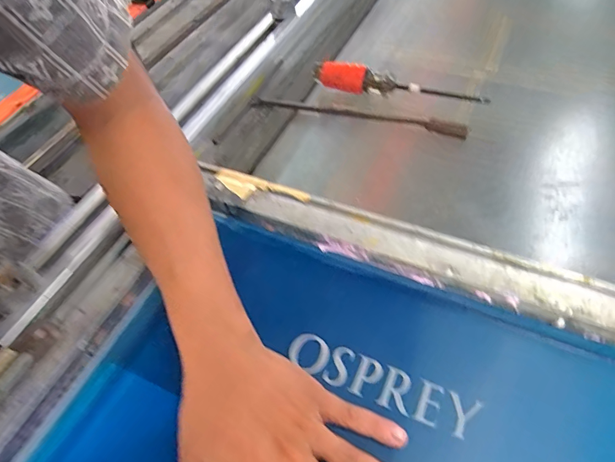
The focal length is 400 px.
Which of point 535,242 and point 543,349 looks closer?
point 543,349

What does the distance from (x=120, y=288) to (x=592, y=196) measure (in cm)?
46.2

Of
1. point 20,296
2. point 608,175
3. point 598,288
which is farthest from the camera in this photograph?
point 608,175

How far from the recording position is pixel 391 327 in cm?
37.3

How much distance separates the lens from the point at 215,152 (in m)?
0.490

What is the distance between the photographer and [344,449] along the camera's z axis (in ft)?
0.910

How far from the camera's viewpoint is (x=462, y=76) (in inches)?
20.62

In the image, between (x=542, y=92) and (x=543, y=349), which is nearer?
(x=543, y=349)

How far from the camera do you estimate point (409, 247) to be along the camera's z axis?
35.5 cm

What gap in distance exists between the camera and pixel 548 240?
1.214ft

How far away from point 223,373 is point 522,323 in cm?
24.0

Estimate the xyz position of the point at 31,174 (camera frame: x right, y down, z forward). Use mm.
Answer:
(-310, -64, 482)

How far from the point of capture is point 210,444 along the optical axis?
0.273m

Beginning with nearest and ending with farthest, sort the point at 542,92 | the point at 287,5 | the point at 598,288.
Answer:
the point at 598,288 < the point at 542,92 < the point at 287,5

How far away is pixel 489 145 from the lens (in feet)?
1.430

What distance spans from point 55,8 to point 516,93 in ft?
1.565

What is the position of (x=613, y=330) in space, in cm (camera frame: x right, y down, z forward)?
(23.0, 7.5, 28.6)

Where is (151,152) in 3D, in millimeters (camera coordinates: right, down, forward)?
(-117, -59, 316)

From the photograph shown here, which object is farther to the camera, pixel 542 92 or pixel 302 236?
pixel 542 92

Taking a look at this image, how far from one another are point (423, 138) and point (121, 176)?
1.044 ft

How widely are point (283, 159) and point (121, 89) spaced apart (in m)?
0.191

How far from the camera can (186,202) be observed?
0.319 metres

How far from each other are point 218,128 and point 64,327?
27.3 centimetres
